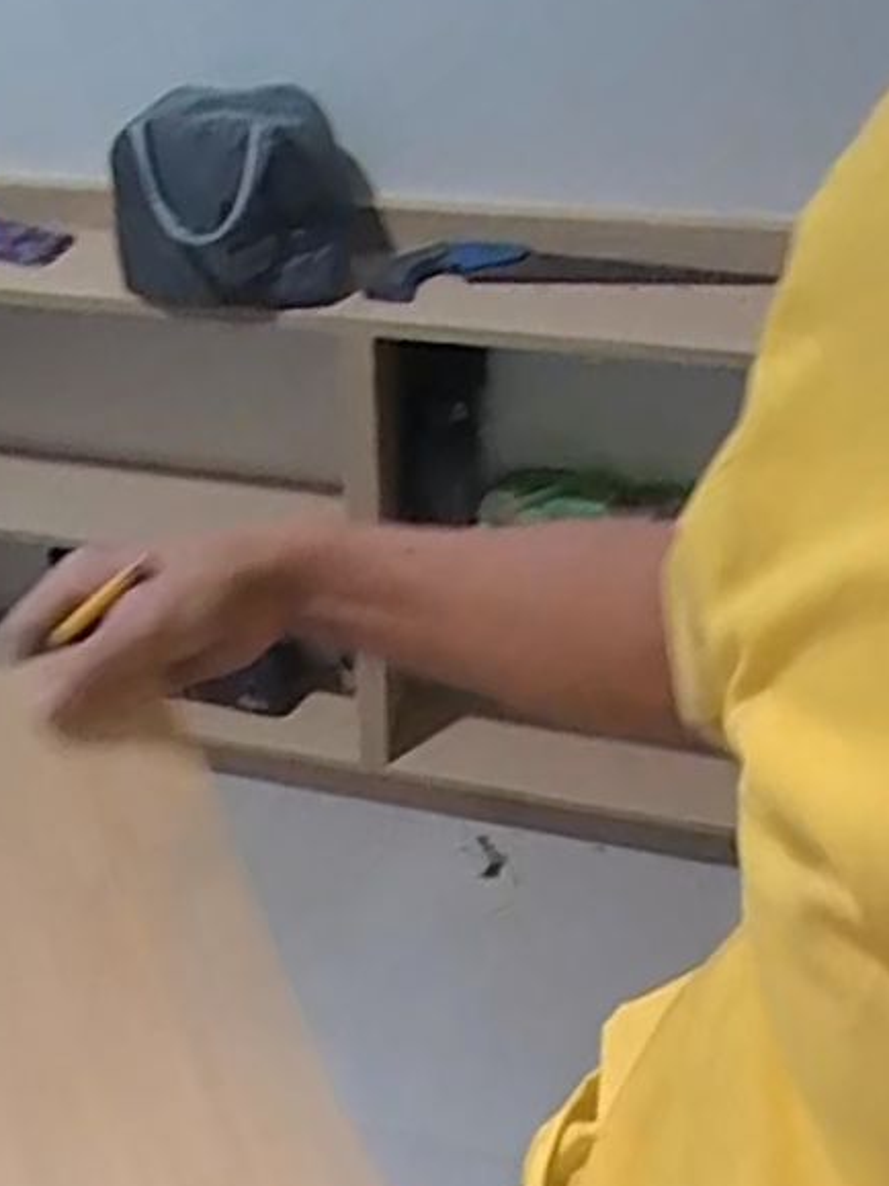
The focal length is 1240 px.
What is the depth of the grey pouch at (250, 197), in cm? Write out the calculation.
Opposite edges: (112, 197), (375, 197)
True size ≈ 25.0 cm
Size in the image = 375 - 112 = 263 px
Distance from the camera = focal length × true size / size in the image = 1240 × 25.0 / 263 = 117.9 cm
